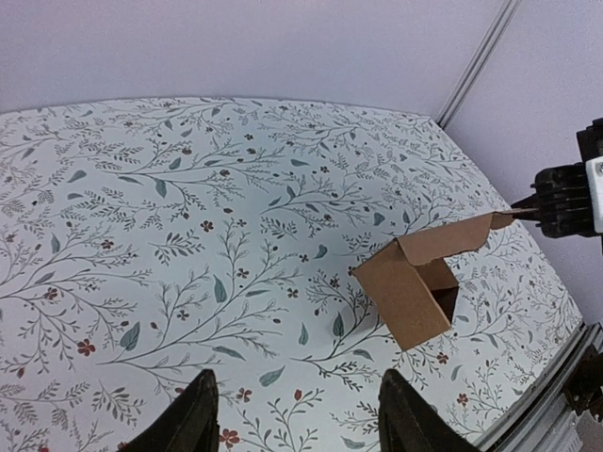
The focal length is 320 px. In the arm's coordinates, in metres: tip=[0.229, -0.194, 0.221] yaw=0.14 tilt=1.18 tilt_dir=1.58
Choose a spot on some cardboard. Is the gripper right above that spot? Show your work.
Cardboard: at (411, 284)
Going straight down, the gripper lands at: (226, 429)
Offset right in the picture ≈ 0.131 m
Offset up in the picture ≈ 0.110 m
Picture right, in the arm's axes = (cos(yaw), sin(yaw)) = (cos(0.14), sin(0.14)) = (0.990, 0.140)
Picture up, in the arm's axes = (-sin(yaw), cos(yaw)) = (-0.140, 0.990)
Move = offset right × picture right + offset up × picture up = 0.131 × (0.990, 0.140) + 0.110 × (-0.140, 0.990) = (0.114, 0.127) m
Target = tip + move = (0.229, -0.194) + (0.114, 0.127) = (0.343, -0.067) m
Distance to move = √(0.114² + 0.127²) = 0.171 m
Lined up (within 0.02 m)? 0.171 ≥ 0.02, so no
